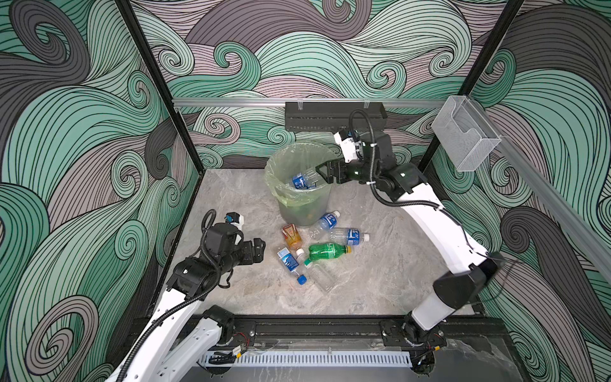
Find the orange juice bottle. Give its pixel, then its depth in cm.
(293, 238), 91.7 cm
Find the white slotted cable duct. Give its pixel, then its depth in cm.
(388, 358), 71.2 cm
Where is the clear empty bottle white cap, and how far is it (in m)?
(323, 278), 0.865 m
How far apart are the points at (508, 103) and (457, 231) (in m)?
0.60
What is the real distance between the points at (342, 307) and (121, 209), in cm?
79.9
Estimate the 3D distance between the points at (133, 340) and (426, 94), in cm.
139.3
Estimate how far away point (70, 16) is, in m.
0.57
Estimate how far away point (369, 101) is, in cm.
95.4
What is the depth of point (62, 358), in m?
0.55
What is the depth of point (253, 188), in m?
1.15
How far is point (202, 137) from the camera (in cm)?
113.1
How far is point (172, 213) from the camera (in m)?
1.02
